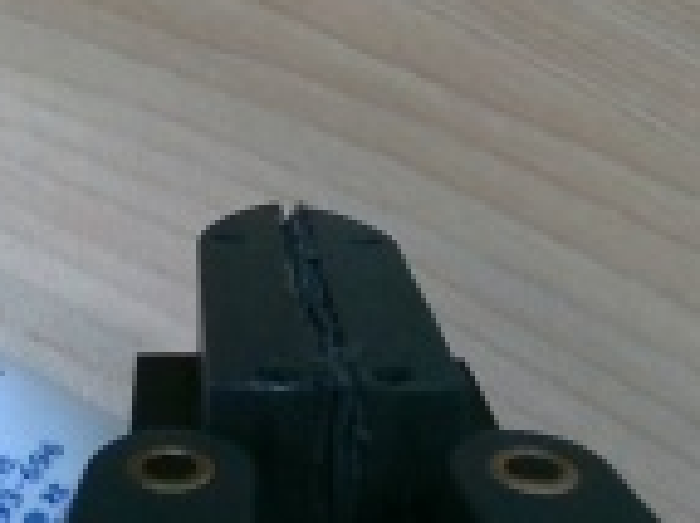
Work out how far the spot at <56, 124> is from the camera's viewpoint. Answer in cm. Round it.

About 15 cm.

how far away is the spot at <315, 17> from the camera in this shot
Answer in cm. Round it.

About 16 cm.

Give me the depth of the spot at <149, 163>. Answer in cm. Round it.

About 15 cm.

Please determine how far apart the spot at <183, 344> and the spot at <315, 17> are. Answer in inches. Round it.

About 2 in.

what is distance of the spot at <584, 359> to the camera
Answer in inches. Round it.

About 6 in.

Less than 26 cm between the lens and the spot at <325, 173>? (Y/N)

Y.

